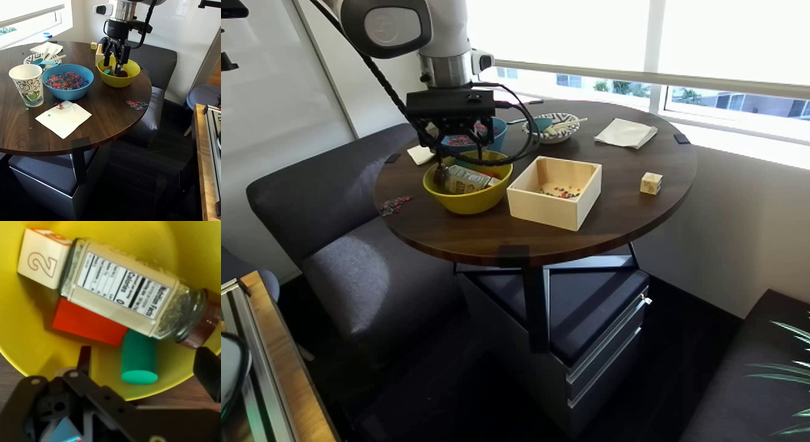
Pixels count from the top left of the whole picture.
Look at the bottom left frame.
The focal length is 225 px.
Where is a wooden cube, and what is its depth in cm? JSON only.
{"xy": [39, 261], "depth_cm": 15.3}
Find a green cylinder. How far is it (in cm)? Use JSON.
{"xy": [138, 356], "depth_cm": 18.0}
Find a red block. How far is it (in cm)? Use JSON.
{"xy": [88, 322], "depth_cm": 18.6}
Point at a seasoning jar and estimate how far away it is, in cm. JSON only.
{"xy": [117, 286], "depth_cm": 15.0}
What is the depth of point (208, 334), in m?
0.15
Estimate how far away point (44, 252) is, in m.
0.15
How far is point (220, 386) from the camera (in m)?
0.13
